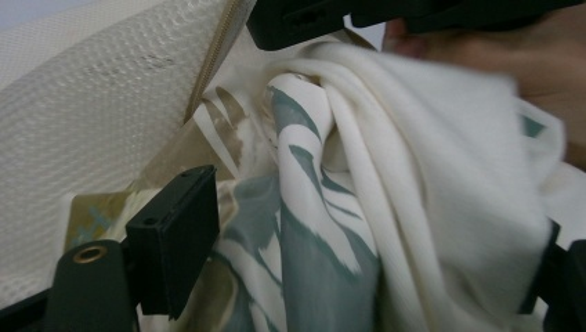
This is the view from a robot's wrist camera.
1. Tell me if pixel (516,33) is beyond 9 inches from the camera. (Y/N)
N
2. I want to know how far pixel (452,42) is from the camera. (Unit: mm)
Its depth is about 133 millimetres.
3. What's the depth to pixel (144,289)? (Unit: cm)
Its depth is about 6.6 centimetres.
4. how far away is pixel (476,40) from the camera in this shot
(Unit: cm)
Approximately 12.7 centimetres.
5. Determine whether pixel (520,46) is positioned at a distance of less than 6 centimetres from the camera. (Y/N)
N
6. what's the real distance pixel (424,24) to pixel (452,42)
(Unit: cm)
My estimate is 1.8 centimetres.
